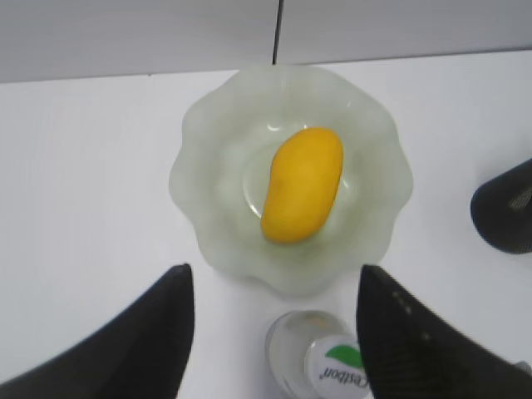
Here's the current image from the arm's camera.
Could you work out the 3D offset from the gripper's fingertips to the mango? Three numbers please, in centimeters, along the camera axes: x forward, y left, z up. (23.4, -3.2, 4.6)
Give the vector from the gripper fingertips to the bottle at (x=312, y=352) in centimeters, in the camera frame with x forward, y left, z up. (8.8, -2.1, -4.9)
